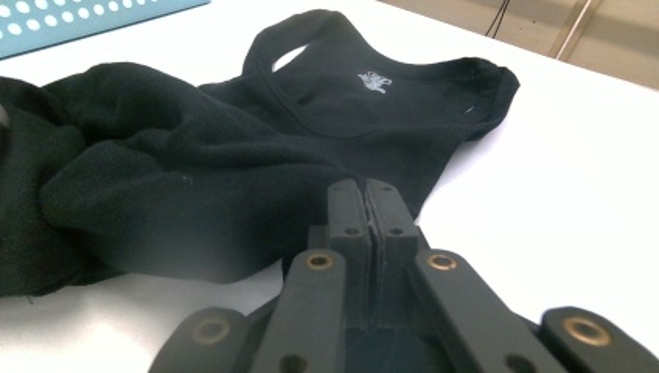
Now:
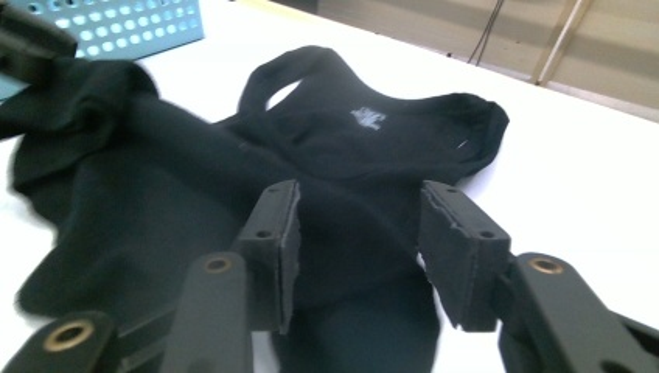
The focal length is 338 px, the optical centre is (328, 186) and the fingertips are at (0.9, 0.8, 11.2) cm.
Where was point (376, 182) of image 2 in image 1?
[380, 142]
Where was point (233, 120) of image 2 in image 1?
[238, 79]
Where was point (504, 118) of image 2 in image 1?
[514, 83]
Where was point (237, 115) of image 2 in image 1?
[242, 75]
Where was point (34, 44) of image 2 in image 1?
out of view
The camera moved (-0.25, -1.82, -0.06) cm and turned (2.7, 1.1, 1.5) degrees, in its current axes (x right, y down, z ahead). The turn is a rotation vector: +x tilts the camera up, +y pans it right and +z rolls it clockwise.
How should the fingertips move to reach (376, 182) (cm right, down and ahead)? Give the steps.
Match in image 1: (380, 142)
Lens distortion: small
Corrected for the turn = (380, 142) rotated by (-2.7, -1.1, -1.5) degrees = (372, 157)
Disparity in y = 157 - 182 = -25 px
Pixels from centre = 157 - 186 = -29 px
Depth = (focal length * move down - pixels from centre * move ahead) / disparity = (338 * (-1.82) - (-29) * (-0.06)) / (-25) = (-615.16 - 1.74) / (-25) = -616.9 / (-25) = 24.7 cm
Right of the camera = (x - centre x) * depth / focal length = (376 - 328) * 24.7 / 338 = 3.5 cm
Down from the camera = (y - centre y) * depth / focal length = (182 - 186) * 24.7 / 338 = -0.3 cm
Offset = (right, down, depth) - fingertips = (3.5, -0.3, 24.7) - (0.9, 0.8, 11.2) = (2.6, -1.1, 13.5) cm
Between the fingers? no
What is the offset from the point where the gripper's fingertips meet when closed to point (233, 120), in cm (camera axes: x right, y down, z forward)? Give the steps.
Match in image 1: (238, 79)
Lens distortion: small
Corrected for the turn = (238, 79) rotated by (-2.7, -1.1, -1.5) degrees = (230, 98)
Disparity in y = 98 - 120 = -22 px
Pixels from centre = 98 - 186 = -88 px
Depth = (focal length * move down - pixels from centre * move ahead) / disparity = (338 * (-1.82) - (-88) * (-0.06)) / (-22) = (-615.16 - 5.28) / (-22) = -620.44 / (-22) = 28.2 cm
Right of the camera = (x - centre x) * depth / focal length = (233 - 328) * 28.2 / 338 = -7.9 cm
Down from the camera = (y - centre y) * depth / focal length = (120 - 186) * 28.2 / 338 = -5.5 cm
Offset = (right, down, depth) - fingertips = (-7.9, -5.5, 28.2) - (0.9, 0.8, 11.2) = (-8.8, -6.3, 17.0) cm
Between the fingers? no
